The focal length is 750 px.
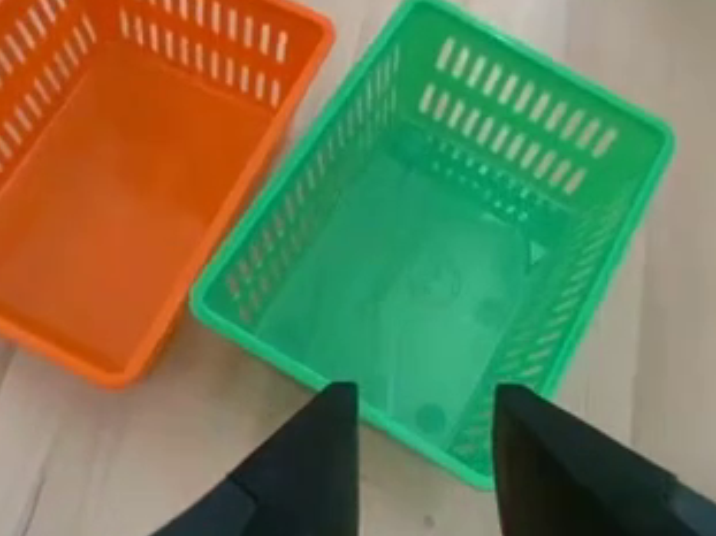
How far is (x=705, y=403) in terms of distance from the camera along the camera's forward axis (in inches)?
11.67

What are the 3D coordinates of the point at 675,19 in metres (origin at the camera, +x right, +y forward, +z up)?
(0.155, 0.373, 0.121)

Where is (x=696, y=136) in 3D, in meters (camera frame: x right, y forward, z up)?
(0.155, 0.347, 0.060)

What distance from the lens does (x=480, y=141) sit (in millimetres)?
317

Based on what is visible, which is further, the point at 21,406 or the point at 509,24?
the point at 509,24

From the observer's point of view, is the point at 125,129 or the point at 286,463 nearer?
the point at 286,463

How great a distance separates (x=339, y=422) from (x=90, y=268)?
0.722 ft

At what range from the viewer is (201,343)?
0.923 feet

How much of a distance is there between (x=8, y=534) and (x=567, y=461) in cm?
23.0

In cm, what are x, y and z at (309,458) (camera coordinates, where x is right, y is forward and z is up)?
(-0.5, 8.0, -2.1)

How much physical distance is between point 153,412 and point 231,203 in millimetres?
86

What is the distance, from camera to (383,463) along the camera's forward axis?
27.2 centimetres

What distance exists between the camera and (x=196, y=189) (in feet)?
1.001

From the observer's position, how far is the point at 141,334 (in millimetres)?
278

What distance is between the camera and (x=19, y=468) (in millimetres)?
256

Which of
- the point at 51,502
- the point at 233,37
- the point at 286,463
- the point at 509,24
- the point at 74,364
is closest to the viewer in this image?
the point at 286,463

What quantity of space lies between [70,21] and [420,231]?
163mm

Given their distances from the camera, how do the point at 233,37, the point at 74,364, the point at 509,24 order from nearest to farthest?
the point at 74,364 < the point at 233,37 < the point at 509,24

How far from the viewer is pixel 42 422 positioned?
0.862 feet

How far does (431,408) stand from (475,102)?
4.85 inches

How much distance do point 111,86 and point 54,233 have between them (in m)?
0.071

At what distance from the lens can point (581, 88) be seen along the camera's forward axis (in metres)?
0.275

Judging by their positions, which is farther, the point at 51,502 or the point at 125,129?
the point at 125,129
